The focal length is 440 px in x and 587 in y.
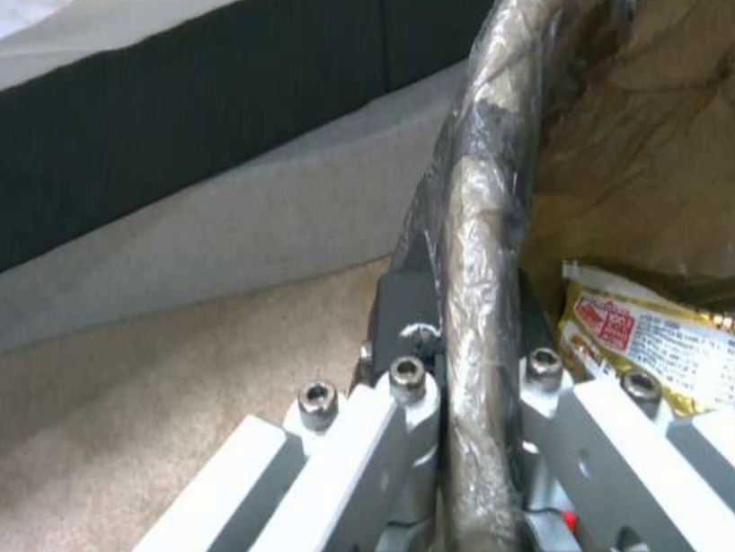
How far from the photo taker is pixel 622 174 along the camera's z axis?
0.203 metres

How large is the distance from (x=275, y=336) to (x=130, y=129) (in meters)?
0.244

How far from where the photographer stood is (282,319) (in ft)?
1.836

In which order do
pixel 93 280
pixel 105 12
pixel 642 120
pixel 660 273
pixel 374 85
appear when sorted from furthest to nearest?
pixel 93 280 → pixel 374 85 → pixel 105 12 → pixel 660 273 → pixel 642 120

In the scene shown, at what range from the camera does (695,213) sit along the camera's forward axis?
0.689ft

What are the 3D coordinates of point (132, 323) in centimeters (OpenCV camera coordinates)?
(-30.6, 4.6, 58.3)

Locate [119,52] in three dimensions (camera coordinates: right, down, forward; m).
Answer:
(-0.191, -0.130, 0.341)

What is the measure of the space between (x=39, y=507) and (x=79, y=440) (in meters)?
0.058

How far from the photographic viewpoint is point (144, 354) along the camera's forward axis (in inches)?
21.99

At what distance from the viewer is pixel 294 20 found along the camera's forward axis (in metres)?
0.387

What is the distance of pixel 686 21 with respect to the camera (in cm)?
15.6

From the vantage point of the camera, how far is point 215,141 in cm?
42.4

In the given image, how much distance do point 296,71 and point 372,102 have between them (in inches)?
3.80

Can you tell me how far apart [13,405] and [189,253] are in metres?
0.257

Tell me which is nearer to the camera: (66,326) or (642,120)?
(642,120)

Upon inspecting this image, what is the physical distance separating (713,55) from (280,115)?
358 mm

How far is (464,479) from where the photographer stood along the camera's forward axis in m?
0.094

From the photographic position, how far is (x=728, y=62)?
0.169m

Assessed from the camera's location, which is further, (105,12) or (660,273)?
(105,12)

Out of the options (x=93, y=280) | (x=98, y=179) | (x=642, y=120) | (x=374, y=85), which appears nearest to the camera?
(x=642, y=120)

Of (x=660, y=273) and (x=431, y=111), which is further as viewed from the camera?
(x=431, y=111)

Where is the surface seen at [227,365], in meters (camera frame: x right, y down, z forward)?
(-0.168, 0.081, 0.539)

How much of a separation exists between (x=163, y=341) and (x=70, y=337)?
5.13 inches
